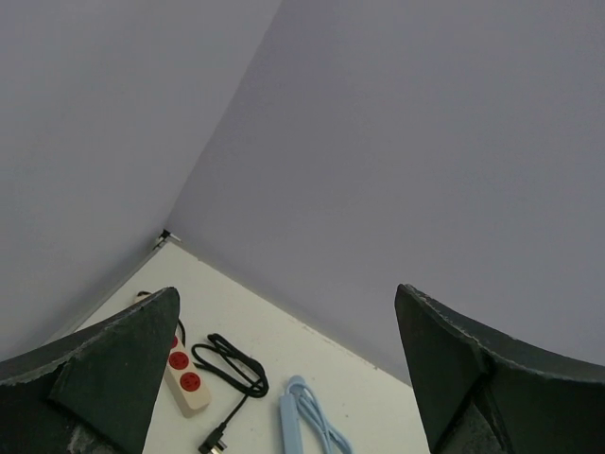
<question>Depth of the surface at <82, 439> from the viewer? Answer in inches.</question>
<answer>Roughly 3.3 inches from the viewpoint.</answer>
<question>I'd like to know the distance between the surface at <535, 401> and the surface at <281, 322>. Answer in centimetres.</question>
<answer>Straight line: 91.5 centimetres.</answer>
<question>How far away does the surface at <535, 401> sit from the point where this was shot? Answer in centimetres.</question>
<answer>Looks like 6.2 centimetres.</answer>
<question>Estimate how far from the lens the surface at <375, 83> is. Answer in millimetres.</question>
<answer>It's 754 millimetres away.</answer>
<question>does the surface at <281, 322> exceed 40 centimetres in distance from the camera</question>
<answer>Yes.</answer>
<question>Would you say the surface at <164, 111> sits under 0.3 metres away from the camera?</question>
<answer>No.</answer>
